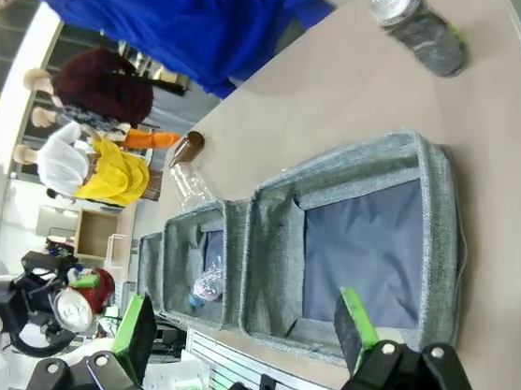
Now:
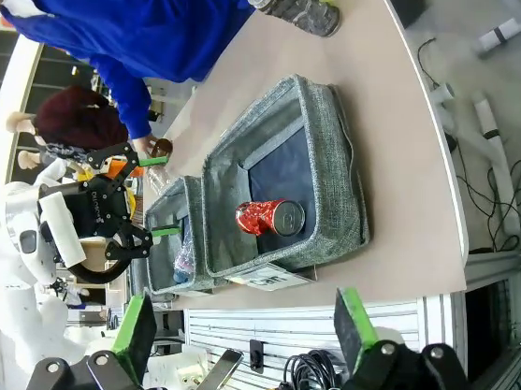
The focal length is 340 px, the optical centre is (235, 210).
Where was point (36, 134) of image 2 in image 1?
[53, 94]
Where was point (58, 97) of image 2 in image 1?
[82, 58]
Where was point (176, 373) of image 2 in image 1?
[173, 385]
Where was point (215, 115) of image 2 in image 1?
[266, 124]
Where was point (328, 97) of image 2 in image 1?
[450, 175]
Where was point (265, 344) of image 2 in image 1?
[278, 383]
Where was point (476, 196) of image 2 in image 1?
hidden
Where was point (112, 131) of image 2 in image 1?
[136, 101]
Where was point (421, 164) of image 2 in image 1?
out of view
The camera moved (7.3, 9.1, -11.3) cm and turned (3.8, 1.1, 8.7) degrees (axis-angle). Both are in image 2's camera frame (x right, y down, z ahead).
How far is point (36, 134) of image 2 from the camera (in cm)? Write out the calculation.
Same point in image 1: (53, 94)
Lens distortion: too large to triangulate
Depth by eye ≈ 206.4 cm
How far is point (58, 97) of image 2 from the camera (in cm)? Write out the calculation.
Same point in image 1: (82, 58)
Lens distortion: too large to triangulate
Depth by eye ≈ 212.0 cm
